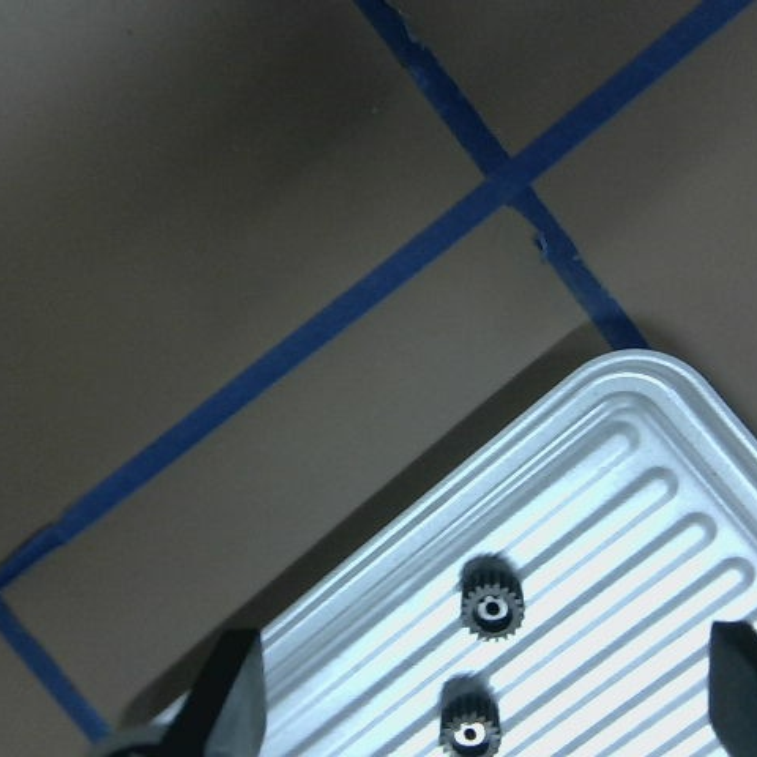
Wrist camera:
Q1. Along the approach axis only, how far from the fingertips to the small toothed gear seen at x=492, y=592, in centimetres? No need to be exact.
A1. 8

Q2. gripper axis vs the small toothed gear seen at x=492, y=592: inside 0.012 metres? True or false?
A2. false

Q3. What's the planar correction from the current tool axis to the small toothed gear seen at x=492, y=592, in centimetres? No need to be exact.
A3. 1 right and 2 down

